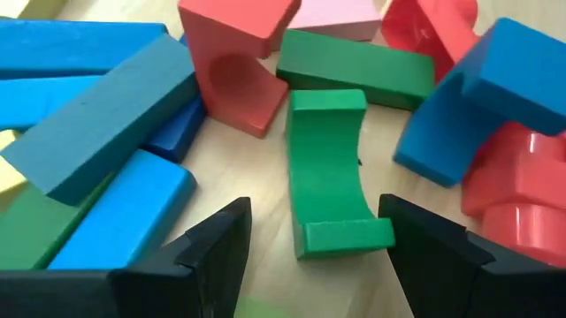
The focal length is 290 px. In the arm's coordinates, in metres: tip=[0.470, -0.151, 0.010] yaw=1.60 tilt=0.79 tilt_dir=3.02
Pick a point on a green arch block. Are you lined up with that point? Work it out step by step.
Green arch block: at (332, 177)
Where the gripper would land if lowered straight down: (311, 212)
Gap right in the picture ≈ 0.009 m
Gap up in the picture ≈ 0.015 m
Picture right, in the arm's axes = (cos(yaw), sin(yaw)) = (cos(1.60), sin(1.60)) = (-0.029, 1.000)
Picture up, in the arm's axes = (-sin(yaw), cos(yaw)) = (-1.000, -0.029)
Move = gap right · picture right + gap up · picture up = 0.009 · (-0.029, 1.000) + 0.015 · (-1.000, -0.029) = (-0.015, 0.009) m
Target = tip + move = (0.470, -0.151) + (-0.015, 0.009) = (0.455, -0.142) m
Distance to move = √((-0.015)² + 0.009²) = 0.017 m
Lined up (within 0.02 m)? 0.017 < 0.02, so yes
